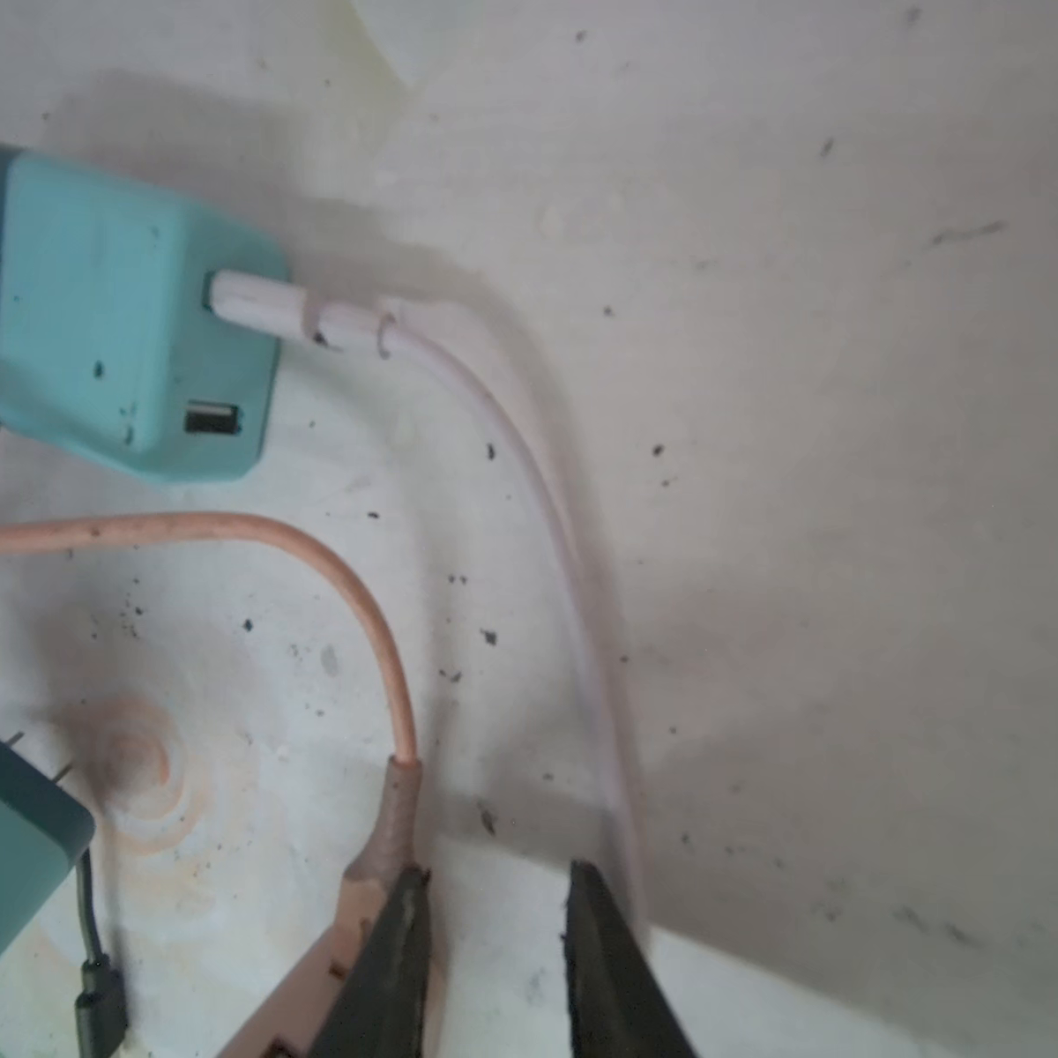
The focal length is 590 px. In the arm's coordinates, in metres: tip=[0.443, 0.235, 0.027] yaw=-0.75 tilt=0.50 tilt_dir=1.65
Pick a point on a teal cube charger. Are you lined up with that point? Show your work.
Teal cube charger: pixel (98, 358)
Going straight down, the gripper lands at: (514, 856)
Gap right in the picture ≈ -0.056 m
Gap up in the picture ≈ 0.079 m
Picture right, in the arm's axes = (cos(yaw), sin(yaw)) = (cos(-0.75), sin(-0.75)) = (0.732, -0.682)
Picture up, in the arm's axes = (-sin(yaw), cos(yaw)) = (0.682, 0.732)
Move = gap right * picture right + gap up * picture up = -0.056 * (0.732, -0.682) + 0.079 * (0.682, 0.732) = (0.013, 0.096) m
Goal = tip + move = (0.443, 0.235) + (0.013, 0.096) = (0.456, 0.331) m
Distance to move = sqrt(0.013^2 + 0.096^2) = 0.097 m
Lined up (within 0.02 m)? 0.097 >= 0.02, so no
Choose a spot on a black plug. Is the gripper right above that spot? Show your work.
Black plug: pixel (98, 1008)
Going straight down, the gripper lands at: (514, 856)
Gap right in the picture ≈ -0.105 m
Gap up in the picture ≈ -0.059 m
Picture right, in the arm's axes = (cos(yaw), sin(yaw)) = (cos(-0.75), sin(-0.75)) = (0.732, -0.682)
Picture up, in the arm's axes = (-sin(yaw), cos(yaw)) = (0.682, 0.732)
Move = gap right * picture right + gap up * picture up = -0.105 * (0.732, -0.682) + (-0.059) * (0.682, 0.732) = (-0.117, 0.028) m
Goal = tip + move = (0.443, 0.235) + (-0.117, 0.028) = (0.326, 0.263) m
Distance to move = sqrt((-0.117)^2 + 0.028^2) = 0.120 m
Lined up (within 0.02 m)? 0.120 >= 0.02, so no
